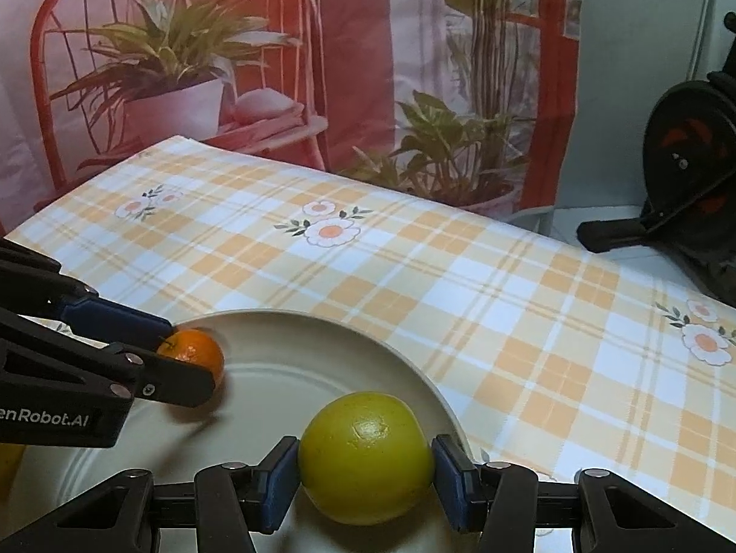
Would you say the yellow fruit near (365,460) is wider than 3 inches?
no
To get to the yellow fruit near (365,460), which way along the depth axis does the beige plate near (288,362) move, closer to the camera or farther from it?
closer
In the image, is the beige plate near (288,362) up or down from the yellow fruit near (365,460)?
up
